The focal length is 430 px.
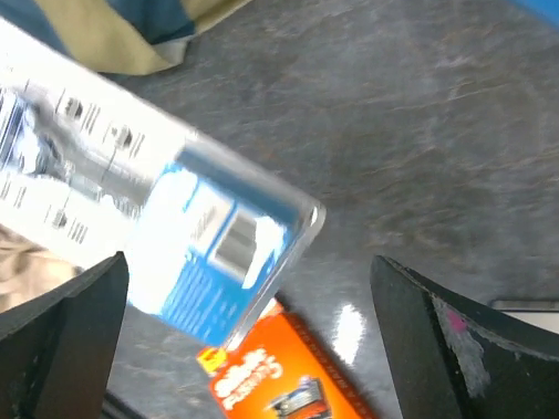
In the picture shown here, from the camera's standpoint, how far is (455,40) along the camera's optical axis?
1.195 feet

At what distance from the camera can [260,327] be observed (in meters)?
0.377

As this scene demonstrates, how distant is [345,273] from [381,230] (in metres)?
0.047

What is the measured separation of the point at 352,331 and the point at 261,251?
0.185m

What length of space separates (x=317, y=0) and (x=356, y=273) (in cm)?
27.9

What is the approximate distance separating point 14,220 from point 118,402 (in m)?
0.318

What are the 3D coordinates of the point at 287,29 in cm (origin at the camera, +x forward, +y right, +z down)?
(45.3, 0.8, -19.0)

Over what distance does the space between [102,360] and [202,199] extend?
3.77 inches

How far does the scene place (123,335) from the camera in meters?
0.484

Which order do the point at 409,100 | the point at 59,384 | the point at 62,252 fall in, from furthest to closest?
the point at 409,100 > the point at 62,252 > the point at 59,384

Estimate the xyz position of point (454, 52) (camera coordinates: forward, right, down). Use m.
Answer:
(0.363, 0.144, -0.130)

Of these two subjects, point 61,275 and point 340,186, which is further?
point 61,275

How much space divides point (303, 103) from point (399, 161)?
0.377ft

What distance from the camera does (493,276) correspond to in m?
0.319

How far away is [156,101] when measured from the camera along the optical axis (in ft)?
1.743

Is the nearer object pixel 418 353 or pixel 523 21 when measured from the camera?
pixel 418 353

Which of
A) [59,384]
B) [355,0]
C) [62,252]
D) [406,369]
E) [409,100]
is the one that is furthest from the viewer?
[355,0]

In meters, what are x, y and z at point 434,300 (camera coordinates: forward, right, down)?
(0.102, 0.036, 0.021)

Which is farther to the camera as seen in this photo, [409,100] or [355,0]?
[355,0]

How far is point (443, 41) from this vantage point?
369 millimetres

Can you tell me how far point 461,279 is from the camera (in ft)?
1.078

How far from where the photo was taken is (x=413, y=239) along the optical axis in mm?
351

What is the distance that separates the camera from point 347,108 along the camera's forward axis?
402mm
